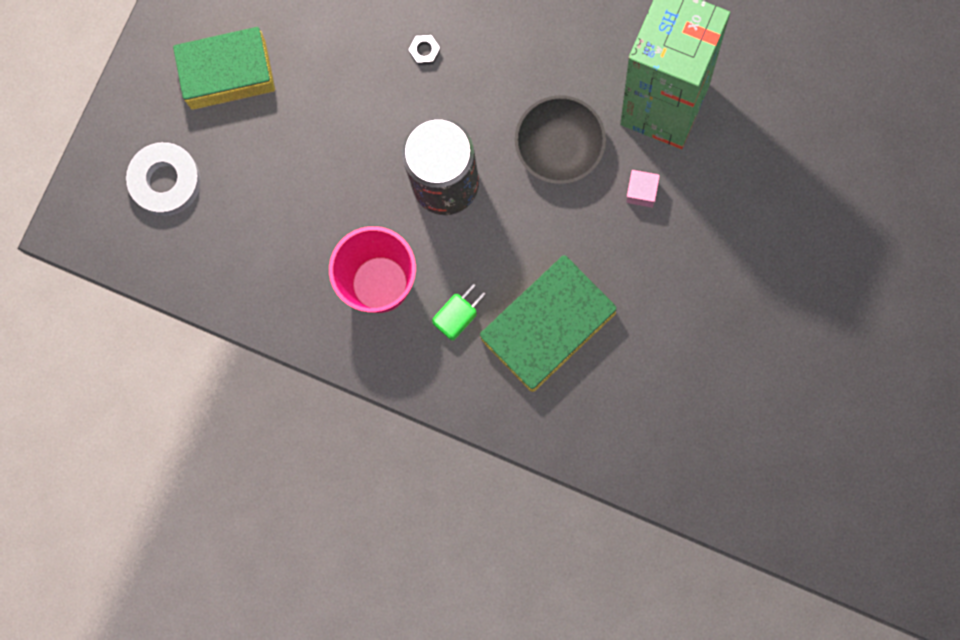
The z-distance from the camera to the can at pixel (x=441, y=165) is 1.6 m.
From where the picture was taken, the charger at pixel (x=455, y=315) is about 1.7 m away.
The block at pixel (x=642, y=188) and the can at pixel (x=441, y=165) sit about 0.2 m from each other.
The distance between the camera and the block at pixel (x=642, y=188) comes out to 1.7 m.
